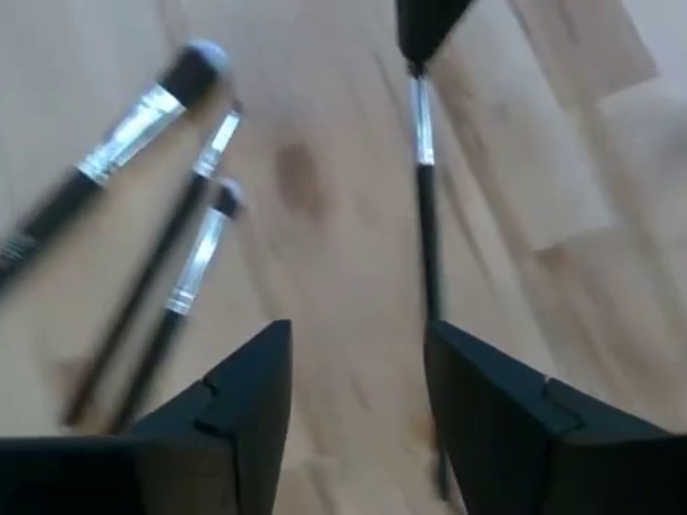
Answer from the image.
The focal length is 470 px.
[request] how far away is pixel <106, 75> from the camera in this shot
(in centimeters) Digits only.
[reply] 19.3
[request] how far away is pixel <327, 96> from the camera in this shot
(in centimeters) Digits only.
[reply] 19.1
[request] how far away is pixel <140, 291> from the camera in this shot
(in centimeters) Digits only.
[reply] 17.5
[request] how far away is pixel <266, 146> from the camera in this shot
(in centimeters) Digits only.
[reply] 18.7
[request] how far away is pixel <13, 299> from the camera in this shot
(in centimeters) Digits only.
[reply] 17.4
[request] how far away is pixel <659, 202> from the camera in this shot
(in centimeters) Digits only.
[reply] 18.4
